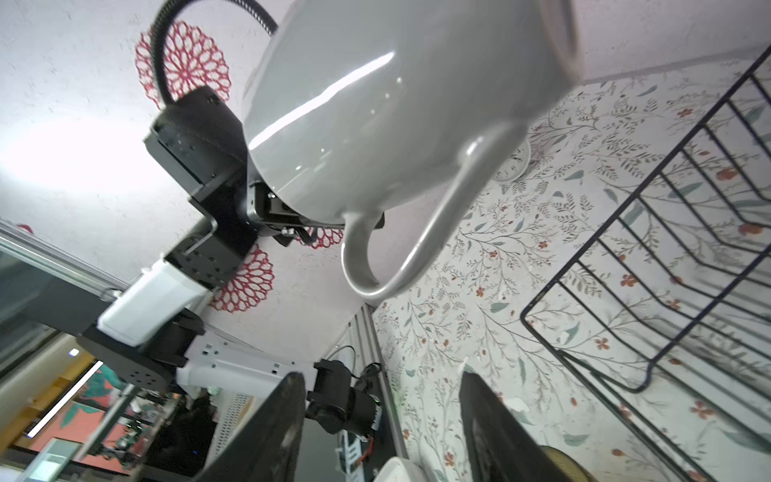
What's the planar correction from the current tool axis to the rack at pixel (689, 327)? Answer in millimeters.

Right: 281 mm; down: 92 mm

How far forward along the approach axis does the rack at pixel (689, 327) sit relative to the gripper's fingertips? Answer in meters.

0.126 m

